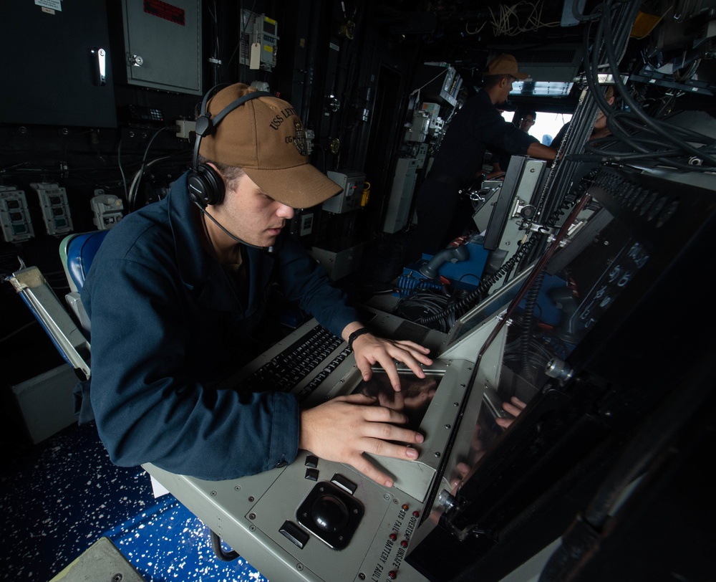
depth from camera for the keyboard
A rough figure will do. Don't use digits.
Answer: Seventy-seven centimetres.
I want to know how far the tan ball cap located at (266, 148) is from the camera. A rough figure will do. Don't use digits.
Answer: Seventy centimetres.
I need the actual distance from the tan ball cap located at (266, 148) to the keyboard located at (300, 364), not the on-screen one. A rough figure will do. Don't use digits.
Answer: Thirty-nine centimetres.
